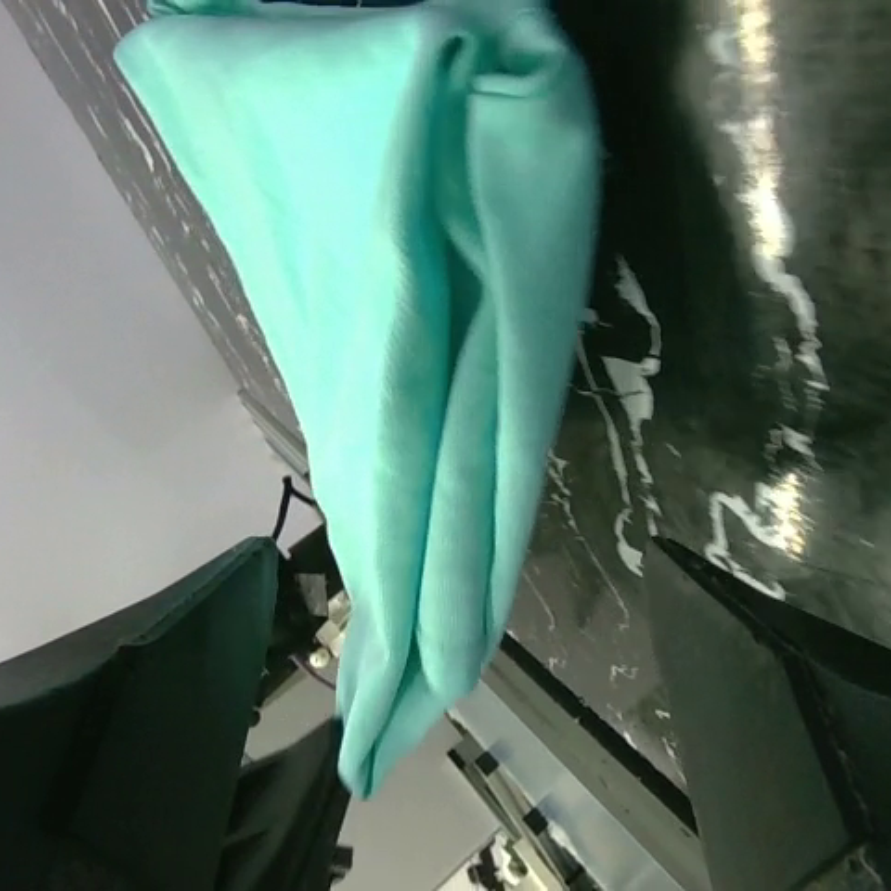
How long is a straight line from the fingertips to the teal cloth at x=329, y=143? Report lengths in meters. That's about 0.103 meters.
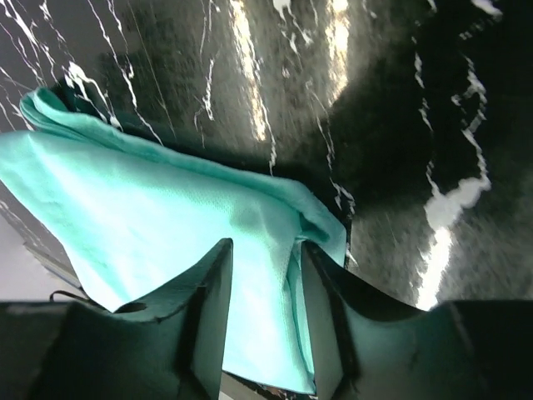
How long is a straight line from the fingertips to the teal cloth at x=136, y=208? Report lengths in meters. That's about 0.086 meters.
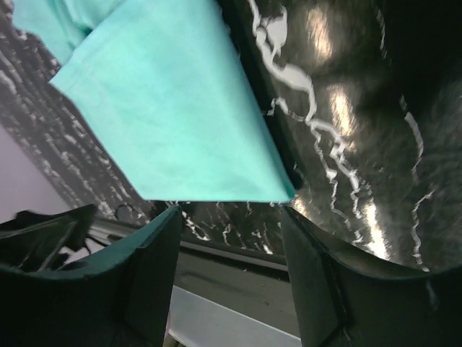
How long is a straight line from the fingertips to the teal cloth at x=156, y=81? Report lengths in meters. That's about 0.132 meters.
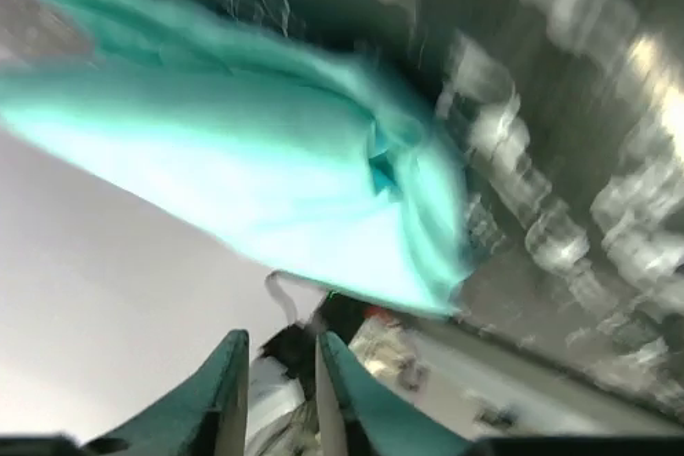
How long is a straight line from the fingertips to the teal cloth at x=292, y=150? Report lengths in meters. That's about 0.070 meters.
